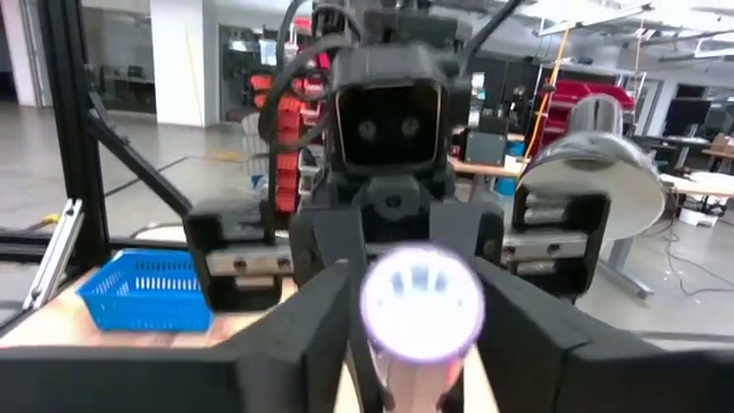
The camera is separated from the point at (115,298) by 16.3 in.
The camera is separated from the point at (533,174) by 15.5 in.
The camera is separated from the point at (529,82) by 174.1 in.
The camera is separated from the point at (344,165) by 6.9 in.
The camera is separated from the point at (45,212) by 100.5 in.
